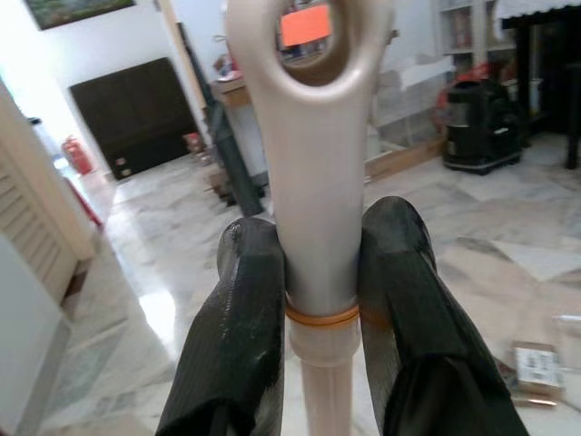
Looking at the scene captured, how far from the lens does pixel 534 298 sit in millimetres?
1033

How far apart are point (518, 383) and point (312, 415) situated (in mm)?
919

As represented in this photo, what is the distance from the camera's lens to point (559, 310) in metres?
0.98

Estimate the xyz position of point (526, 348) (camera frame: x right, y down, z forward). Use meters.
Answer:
(0.561, 0.314, 0.887)

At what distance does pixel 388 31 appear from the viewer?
0.224ft

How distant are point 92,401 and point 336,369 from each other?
53.14 inches

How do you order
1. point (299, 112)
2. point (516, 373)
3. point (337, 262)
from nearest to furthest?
point (299, 112) < point (337, 262) < point (516, 373)

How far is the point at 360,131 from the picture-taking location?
0.233 feet

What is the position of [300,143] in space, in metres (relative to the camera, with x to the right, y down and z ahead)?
(0.001, -0.014, 0.069)

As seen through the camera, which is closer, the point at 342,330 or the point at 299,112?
the point at 299,112

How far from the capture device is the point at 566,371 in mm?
860

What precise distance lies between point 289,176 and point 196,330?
3.5 cm

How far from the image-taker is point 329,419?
13.2 cm

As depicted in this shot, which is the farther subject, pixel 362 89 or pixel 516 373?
pixel 516 373

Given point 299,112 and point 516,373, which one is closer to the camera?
point 299,112

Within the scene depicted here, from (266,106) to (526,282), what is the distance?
125.2 centimetres

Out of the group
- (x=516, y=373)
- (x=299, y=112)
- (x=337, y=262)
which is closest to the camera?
(x=299, y=112)

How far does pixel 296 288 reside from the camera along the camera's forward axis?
91mm

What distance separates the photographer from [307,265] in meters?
0.09

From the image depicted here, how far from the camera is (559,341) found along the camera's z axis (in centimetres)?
91.3

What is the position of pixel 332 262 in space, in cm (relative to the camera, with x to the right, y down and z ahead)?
(0.9, 1.0, 8.5)

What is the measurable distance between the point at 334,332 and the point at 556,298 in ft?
3.87
